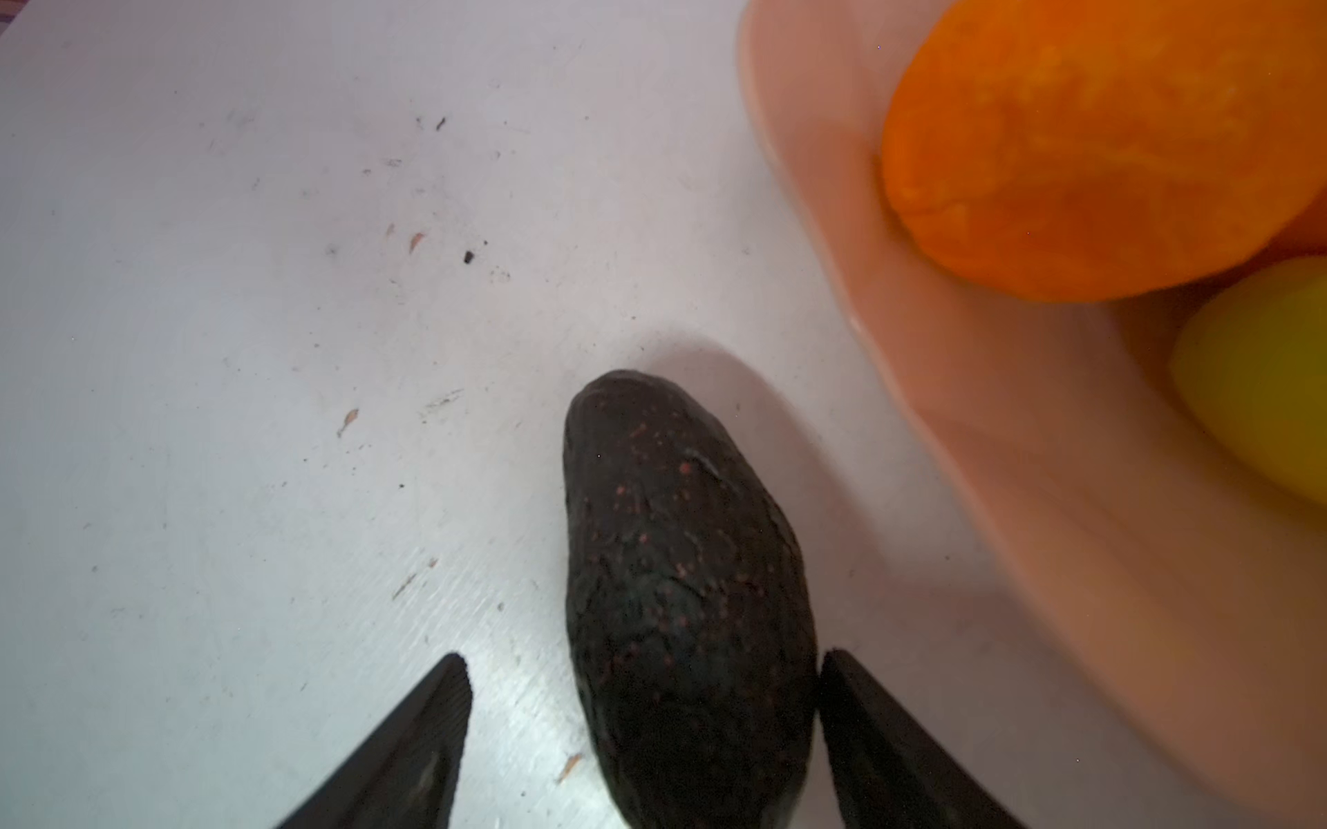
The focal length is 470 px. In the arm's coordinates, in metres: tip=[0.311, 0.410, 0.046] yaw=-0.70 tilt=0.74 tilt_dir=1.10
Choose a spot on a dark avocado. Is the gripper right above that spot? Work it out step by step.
Dark avocado: pixel (681, 560)
Where the gripper would land: (634, 676)
Gap right in the picture ≈ 0.012 m
Gap up in the picture ≈ 0.022 m
Picture right, in the arm's axes = (cos(yaw), sin(yaw)) = (cos(-0.70), sin(-0.70)) = (0.765, -0.644)
Picture up, in the arm's axes = (-sin(yaw), cos(yaw)) = (0.644, 0.765)
Move = gap right × picture right + gap up × picture up = 0.012 × (0.765, -0.644) + 0.022 × (0.644, 0.765) = (0.023, 0.009) m
New position = tip + move = (0.311, 0.410) + (0.023, 0.009) = (0.334, 0.419) m
Length of the move = √(0.023² + 0.009²) = 0.025 m
Lined up (within 0.02 m)? 0.025 ≥ 0.02, so no
